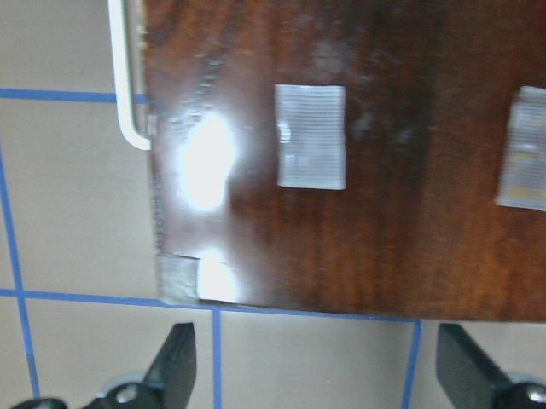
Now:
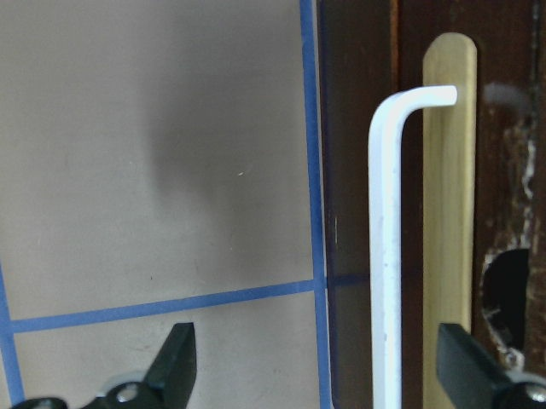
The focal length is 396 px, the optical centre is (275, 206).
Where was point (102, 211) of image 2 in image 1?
[53, 21]
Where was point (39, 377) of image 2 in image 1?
[10, 139]
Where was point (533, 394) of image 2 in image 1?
on the gripper
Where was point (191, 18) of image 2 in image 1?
out of view
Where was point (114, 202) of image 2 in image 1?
[61, 15]
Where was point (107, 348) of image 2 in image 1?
[53, 127]
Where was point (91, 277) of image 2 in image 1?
[44, 71]
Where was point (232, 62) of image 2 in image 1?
out of view
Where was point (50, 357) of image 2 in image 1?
[17, 125]
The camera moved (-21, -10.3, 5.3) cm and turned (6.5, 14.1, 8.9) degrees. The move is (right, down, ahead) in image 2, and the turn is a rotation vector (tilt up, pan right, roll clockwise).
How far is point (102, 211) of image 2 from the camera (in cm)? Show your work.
In image 1: (53, 21)
Lens distortion: small
With the camera's turn undone = (53, 21) rotated by (-6.5, -14.1, -8.9) degrees = (-113, 92)
Disparity in x = -113 - 102 = -215 px
Pixels from centre = -113 - 275 = -388 px
Depth = (focal length × move right - pixels from centre × move ahead) / disparity = (396 × (-21) - (-388) × 5.3) / (-215) = (-8316 - (-2056.4)) / (-215) = -6259.6 / (-215) = 29.1 cm
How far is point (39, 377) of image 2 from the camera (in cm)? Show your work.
In image 1: (10, 139)
Lens distortion: small
With the camera's turn undone = (10, 139) rotated by (-6.5, -14.1, -8.9) degrees = (-166, 234)
Disparity in x = -166 - 39 = -205 px
Pixels from centre = -166 - 275 = -441 px
Depth = (focal length × move right - pixels from centre × move ahead) / disparity = (396 × (-21) - (-441) × 5.3) / (-205) = (-8316 - (-2337.3)) / (-205) = -5978.7 / (-205) = 29.2 cm
